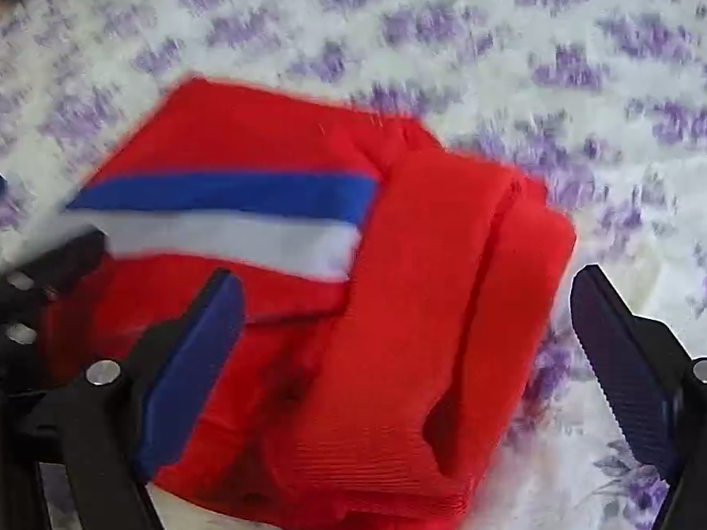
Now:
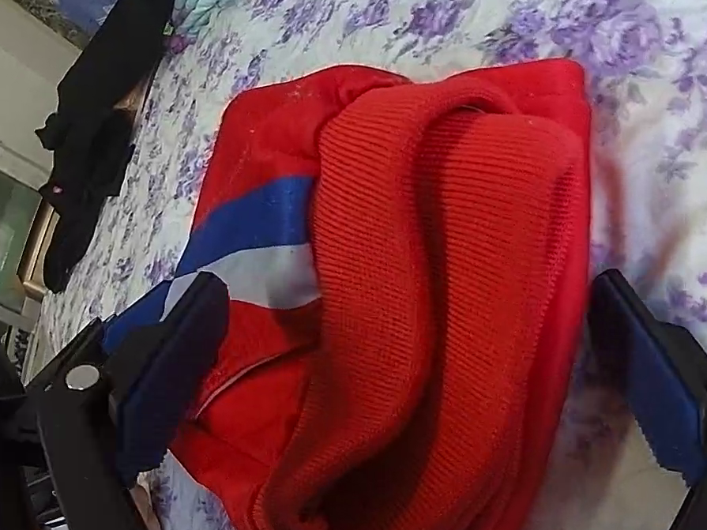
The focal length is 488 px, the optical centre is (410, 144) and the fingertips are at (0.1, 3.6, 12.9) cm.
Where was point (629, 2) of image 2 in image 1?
[575, 164]
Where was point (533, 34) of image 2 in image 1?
[496, 156]
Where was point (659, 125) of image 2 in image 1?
[584, 242]
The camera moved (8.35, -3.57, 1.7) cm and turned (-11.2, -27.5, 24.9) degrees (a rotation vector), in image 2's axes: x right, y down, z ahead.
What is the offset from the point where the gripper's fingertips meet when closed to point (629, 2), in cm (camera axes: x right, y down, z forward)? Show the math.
In image 1: (575, 164)
Lens distortion: large, but it has little effect on this depth
Corrected for the turn = (575, 164) rotated by (11.2, 27.5, -24.9) degrees = (885, -107)
Parallax in x = 885 − 629 = 256 px
Pixels from centre = 885 − 410 = 475 px
Depth = (focal length × move right − pixels from centre × move ahead) / parallax = (488 × 8.35 − 475 × 1.7) / 256 = (4074.8 − 807.5) / 256 = 3267.3 / 256 = 12.8 cm
Right of the camera ≈ 6.3 cm
Down from the camera ≈ -4.1 cm
From the fingertips = (right, down, depth) − fingertips = (6.3, -4.1, 12.8) − (0.1, 3.6, 12.9) = (6.2, -7.7, -0.1) cm
Between the fingers? no
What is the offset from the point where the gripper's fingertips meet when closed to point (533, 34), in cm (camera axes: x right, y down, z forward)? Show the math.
In image 1: (496, 156)
Lens distortion: small
Corrected for the turn = (496, 156) rotated by (11.2, 27.5, -24.9) degrees = (754, -56)
Parallax in x = 754 − 533 = 221 px
Pixels from centre = 754 − 410 = 344 px
Depth = (focal length × move right − pixels from centre × move ahead) / parallax = (488 × 8.35 − 344 × 1.7) / 221 = (4074.8 − 584.8) / 221 = 3490 / 221 = 15.8 cm
Right of the camera ≈ 4.1 cm
Down from the camera ≈ -3.7 cm
From the fingertips = (right, down, depth) − fingertips = (4.1, -3.7, 15.8) − (0.1, 3.6, 12.9) = (4.0, -7.3, 2.9) cm
Between the fingers? no
